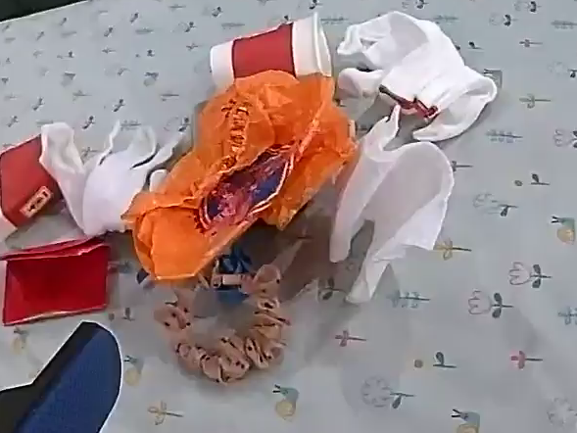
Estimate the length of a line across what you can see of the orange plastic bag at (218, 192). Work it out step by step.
Real size ≈ 14.8 cm
Endpoints: (145, 267), (329, 79)
Apparent size = √((329 - 145)² + (267 - 79)²) = 263 px
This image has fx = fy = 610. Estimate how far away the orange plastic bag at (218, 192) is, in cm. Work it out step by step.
Distance = focal length · real size / apparent size = 610 · 14.8 / 263 = 34.3 cm
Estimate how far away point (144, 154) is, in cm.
43.3
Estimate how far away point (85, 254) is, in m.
0.373
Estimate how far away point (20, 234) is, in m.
0.406
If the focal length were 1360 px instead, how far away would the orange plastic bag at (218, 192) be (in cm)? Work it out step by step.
Distance = focal length · real size / apparent size = 1360 · 14.8 / 263 = 76.5 cm
